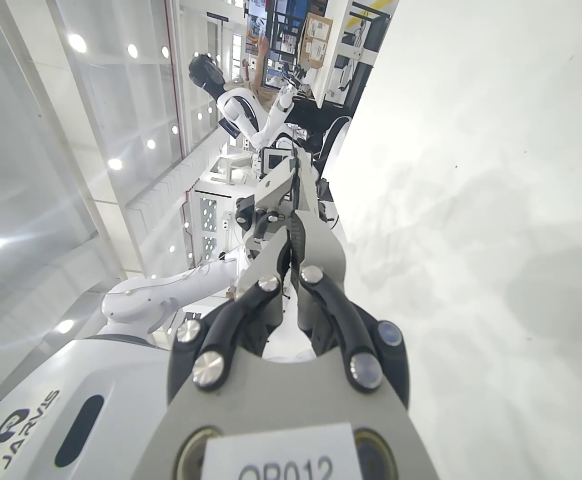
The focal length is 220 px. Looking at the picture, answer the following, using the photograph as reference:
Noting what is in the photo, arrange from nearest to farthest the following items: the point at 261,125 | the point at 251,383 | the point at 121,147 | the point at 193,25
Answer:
1. the point at 251,383
2. the point at 261,125
3. the point at 121,147
4. the point at 193,25

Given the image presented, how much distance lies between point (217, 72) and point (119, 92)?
11.616 feet

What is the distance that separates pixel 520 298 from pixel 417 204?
124 millimetres

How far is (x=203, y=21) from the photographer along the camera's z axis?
4.398 meters

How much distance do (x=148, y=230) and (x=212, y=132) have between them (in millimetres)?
3285

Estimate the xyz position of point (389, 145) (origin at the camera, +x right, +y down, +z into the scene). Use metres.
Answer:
(0.142, -0.125, 0.307)

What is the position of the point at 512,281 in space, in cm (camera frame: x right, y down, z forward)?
(14.5, 3.5, 13.6)

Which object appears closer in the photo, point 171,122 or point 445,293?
point 445,293

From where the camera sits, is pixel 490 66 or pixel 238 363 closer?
pixel 238 363

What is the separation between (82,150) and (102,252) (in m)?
2.040

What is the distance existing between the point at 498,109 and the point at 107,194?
4.930 m

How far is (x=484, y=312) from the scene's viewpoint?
0.149 meters

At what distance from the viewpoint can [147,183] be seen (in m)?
4.550

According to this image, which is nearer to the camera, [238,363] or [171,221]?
[238,363]

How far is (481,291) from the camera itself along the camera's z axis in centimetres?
15.3

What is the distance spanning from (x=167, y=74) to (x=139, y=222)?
10.819 feet

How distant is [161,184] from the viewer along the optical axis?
463.5cm

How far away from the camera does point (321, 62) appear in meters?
1.363

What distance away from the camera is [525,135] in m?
0.143

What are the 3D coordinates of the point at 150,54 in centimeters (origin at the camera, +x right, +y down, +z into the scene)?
(-282.3, -338.2, 392.4)

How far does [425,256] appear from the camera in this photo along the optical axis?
0.208 meters

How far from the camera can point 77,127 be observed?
300.8 centimetres

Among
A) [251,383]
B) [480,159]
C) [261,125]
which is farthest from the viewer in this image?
[261,125]
